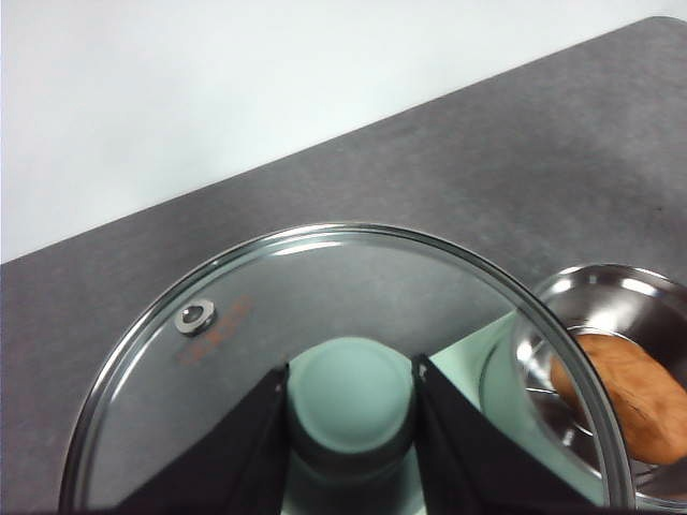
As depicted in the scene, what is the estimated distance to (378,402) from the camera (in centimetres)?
10.3

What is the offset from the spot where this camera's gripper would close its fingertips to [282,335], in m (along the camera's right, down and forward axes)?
(-0.024, -0.004, 0.038)

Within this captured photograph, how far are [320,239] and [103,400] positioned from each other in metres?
0.086

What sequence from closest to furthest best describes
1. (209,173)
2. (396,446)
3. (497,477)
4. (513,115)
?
1. (497,477)
2. (396,446)
3. (209,173)
4. (513,115)

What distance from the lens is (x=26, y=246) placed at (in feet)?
1.635

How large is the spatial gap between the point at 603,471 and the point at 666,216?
53.1 centimetres

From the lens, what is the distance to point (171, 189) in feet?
1.791

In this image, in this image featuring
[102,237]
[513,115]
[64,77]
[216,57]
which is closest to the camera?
[64,77]

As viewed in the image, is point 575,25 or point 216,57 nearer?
point 216,57

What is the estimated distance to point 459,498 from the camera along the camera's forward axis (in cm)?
8.1

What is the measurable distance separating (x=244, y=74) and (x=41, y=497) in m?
0.408

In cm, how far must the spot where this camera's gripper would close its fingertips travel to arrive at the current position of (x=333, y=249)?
6.4

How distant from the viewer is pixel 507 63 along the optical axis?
2.310 feet

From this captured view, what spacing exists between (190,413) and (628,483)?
4.95 inches

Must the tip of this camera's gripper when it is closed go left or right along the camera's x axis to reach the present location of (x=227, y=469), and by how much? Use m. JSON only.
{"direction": "left", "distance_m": 0.020}

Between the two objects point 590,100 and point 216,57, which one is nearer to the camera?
point 216,57

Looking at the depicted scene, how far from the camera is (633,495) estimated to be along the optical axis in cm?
13.3

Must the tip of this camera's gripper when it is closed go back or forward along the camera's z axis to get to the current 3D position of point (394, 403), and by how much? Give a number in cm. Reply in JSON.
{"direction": "back", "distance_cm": 2.1}

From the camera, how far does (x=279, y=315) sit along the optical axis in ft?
0.539

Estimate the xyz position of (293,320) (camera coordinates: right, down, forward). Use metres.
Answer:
(-0.020, 0.021, 0.164)

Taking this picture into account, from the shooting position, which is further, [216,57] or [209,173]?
[209,173]

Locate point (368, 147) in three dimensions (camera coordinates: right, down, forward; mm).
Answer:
(22, -139, 614)

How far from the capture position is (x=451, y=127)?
0.639m

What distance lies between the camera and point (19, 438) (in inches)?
15.92

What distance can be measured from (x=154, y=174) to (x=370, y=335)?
43.1 centimetres

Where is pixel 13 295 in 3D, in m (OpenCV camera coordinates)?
(-0.331, 0.037, 0.479)

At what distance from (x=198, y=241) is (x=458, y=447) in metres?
0.481
